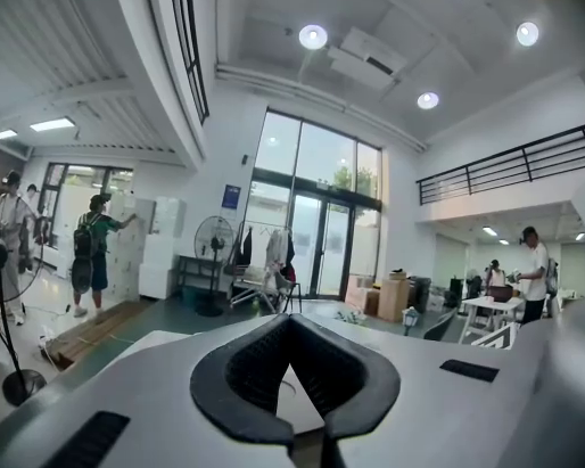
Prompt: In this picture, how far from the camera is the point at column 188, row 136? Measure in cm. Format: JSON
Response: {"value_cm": 222.9}

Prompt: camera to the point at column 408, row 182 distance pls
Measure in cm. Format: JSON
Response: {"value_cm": 484.7}

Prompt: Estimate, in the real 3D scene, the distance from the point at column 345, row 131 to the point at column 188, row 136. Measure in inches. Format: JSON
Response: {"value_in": 165.6}

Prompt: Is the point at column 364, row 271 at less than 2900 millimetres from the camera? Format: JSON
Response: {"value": false}

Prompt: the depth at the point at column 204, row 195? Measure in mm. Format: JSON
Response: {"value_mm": 3168}

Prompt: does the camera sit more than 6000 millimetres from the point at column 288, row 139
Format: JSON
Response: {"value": false}

